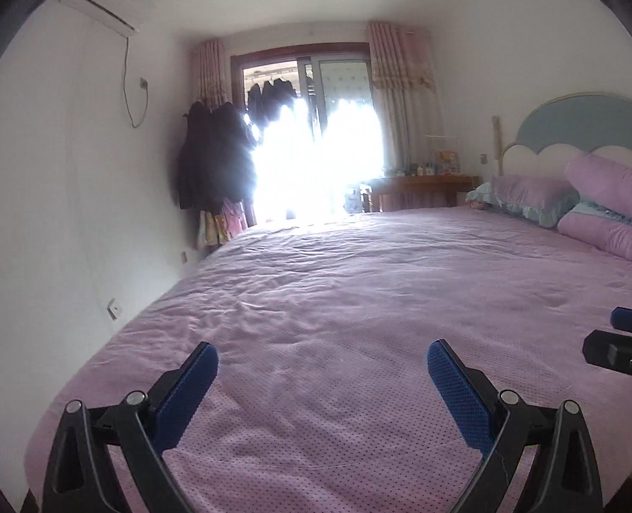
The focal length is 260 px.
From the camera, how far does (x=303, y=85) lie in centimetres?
237.1

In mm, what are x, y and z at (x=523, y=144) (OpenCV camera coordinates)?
(1459, -832, 1273)

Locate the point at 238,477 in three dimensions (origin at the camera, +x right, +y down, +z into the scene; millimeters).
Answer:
(-69, 186, 152)

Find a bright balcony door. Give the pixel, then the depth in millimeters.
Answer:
(318, 157), 2604 millimeters

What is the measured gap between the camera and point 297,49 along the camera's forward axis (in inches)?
86.49

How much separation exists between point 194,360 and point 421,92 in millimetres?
2992

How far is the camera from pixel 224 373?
0.964 feet

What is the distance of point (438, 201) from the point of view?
2.437 m

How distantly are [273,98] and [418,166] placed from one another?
1842 millimetres

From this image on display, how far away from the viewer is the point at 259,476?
155 millimetres

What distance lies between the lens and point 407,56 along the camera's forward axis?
2.047 meters

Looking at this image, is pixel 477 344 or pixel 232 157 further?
pixel 232 157

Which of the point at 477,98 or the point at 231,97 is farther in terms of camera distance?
the point at 231,97

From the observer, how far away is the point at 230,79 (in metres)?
2.148

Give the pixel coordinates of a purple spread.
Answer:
[364, 309]

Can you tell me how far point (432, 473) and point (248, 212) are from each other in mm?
2637

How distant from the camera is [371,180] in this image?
2053 millimetres

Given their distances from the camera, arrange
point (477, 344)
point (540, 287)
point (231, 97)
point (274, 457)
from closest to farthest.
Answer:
point (274, 457) → point (477, 344) → point (540, 287) → point (231, 97)

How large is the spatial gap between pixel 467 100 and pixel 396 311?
2.460m
